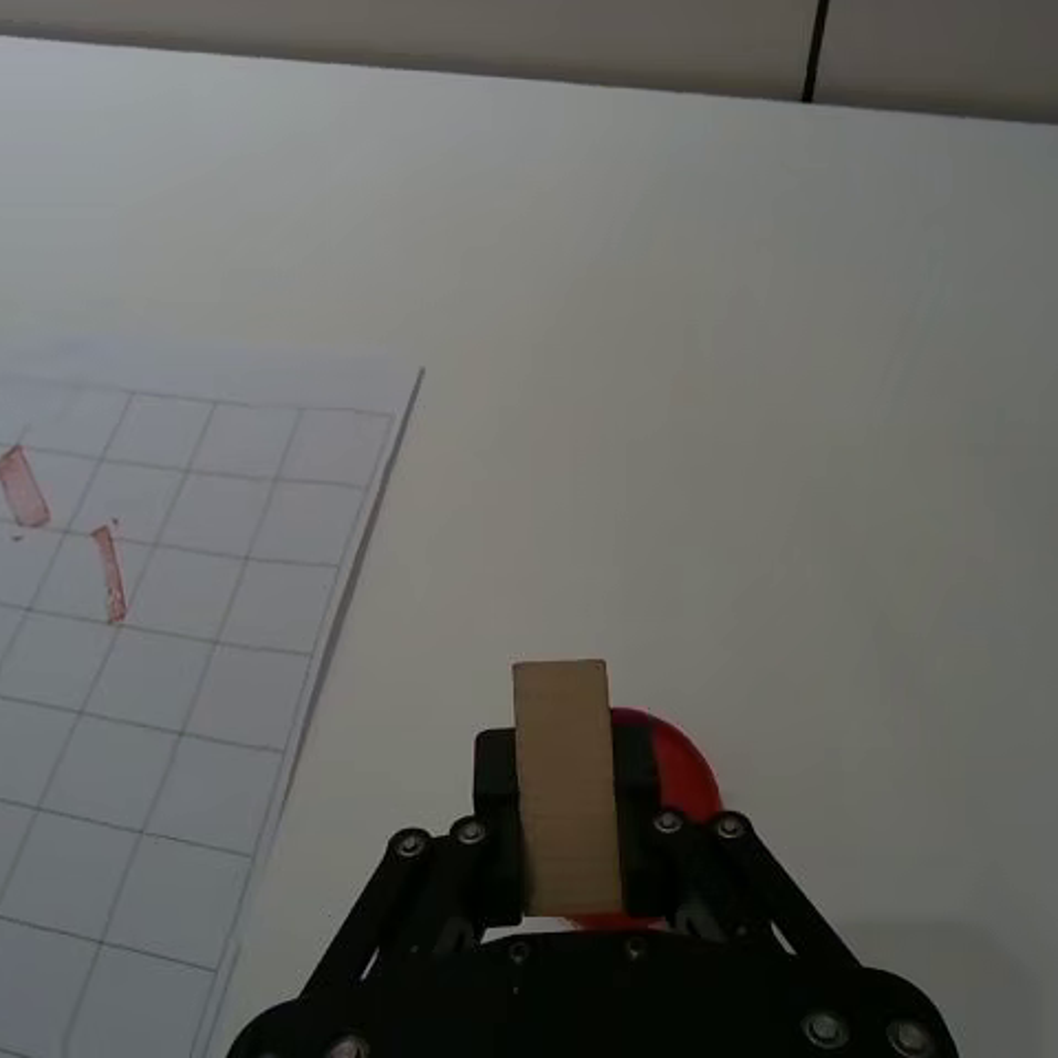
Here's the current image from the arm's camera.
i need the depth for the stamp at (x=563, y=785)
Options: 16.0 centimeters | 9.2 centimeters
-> 16.0 centimeters
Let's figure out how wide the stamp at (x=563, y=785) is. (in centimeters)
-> 1.7 centimeters
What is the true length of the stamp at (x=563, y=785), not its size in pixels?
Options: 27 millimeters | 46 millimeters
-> 46 millimeters
